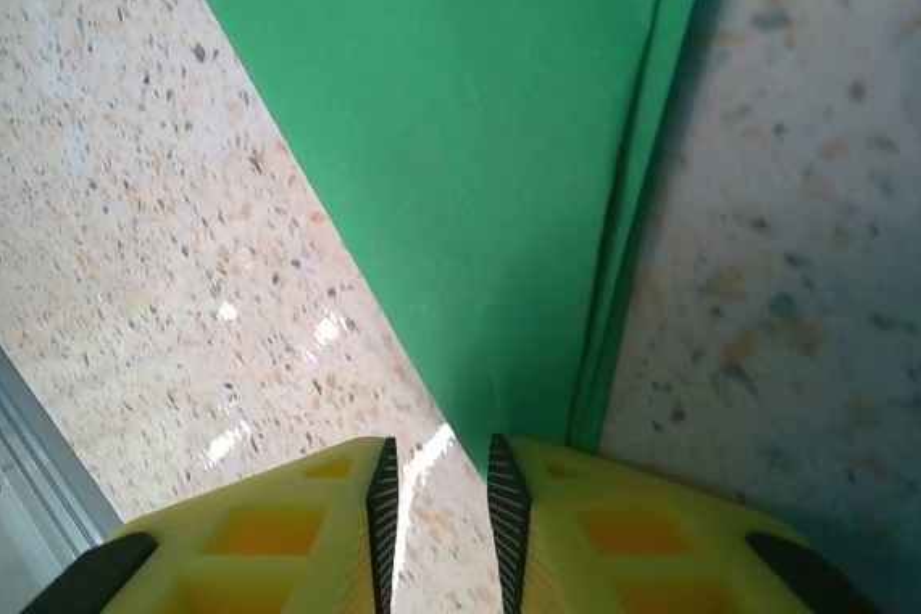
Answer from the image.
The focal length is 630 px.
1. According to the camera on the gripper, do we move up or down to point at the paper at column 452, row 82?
up
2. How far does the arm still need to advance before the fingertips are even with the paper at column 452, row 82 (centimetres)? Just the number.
1.2
